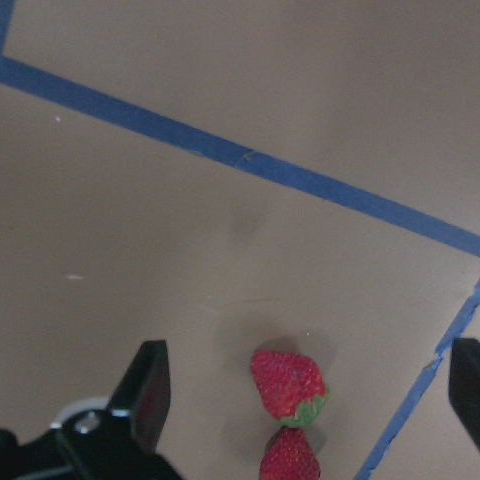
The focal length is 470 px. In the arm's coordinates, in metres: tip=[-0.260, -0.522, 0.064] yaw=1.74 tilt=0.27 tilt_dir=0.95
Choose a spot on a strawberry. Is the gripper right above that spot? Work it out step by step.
Strawberry: at (293, 390)
Going straight down, the gripper lands at: (276, 273)
Error right in the picture ~ 0.002 m
Error up in the picture ~ -0.044 m
Picture right, in the arm's axes = (cos(yaw), sin(yaw)) = (cos(1.74), sin(1.74)) = (-0.168, 0.986)
Picture up, in the arm's axes = (-sin(yaw), cos(yaw)) = (-0.986, -0.168)
Move = error right * picture right + error up * picture up = 0.002 * (-0.168, 0.986) + (-0.044) * (-0.986, -0.168) = (0.043, 0.009) m
Target = tip + move = (-0.260, -0.522) + (0.043, 0.009) = (-0.217, -0.513) m
Distance to move = sqrt(0.043**2 + 0.009**2) = 0.044 m
Lined up (within 0.02 m)? 0.044 >= 0.02, so no
